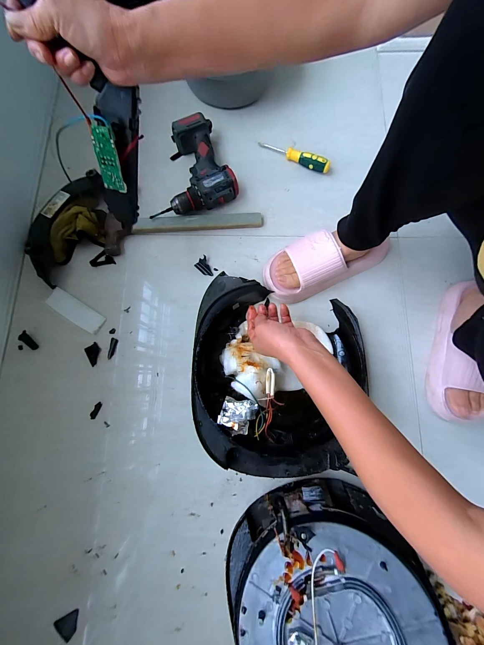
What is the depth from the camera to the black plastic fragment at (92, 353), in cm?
49.9
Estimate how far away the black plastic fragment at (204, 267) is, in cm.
53.7
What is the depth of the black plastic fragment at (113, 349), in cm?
50.6
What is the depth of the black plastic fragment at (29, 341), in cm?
50.5
